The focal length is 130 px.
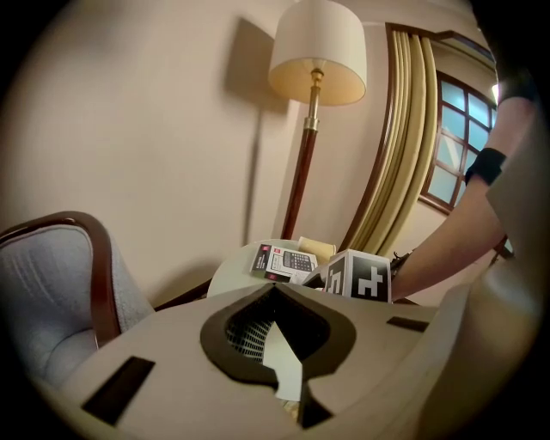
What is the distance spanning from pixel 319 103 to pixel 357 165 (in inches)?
16.51

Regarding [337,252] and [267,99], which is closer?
[267,99]

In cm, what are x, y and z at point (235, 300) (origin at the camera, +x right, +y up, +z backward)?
(-2.2, -5.2, -7.2)

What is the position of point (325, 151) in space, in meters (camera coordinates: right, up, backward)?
(0.348, 0.422, -0.750)

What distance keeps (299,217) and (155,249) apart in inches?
35.47

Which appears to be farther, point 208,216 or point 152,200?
point 208,216

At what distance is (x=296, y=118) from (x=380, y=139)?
0.570 metres

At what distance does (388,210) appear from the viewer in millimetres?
620

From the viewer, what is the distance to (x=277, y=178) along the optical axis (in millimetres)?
914

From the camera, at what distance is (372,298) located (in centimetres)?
10.6

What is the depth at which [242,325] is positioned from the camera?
0.061 metres

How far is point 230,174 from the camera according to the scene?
0.601m

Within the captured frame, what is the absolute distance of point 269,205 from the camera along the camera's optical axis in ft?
3.210

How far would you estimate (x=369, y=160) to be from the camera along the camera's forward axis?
60.7 cm

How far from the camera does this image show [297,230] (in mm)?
1024

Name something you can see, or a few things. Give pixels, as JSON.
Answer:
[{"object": "floor lamp", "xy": [316, 51]}, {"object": "white paper scrap", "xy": [288, 365]}]

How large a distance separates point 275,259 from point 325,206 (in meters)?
0.622

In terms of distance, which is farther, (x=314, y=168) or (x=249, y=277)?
(x=314, y=168)
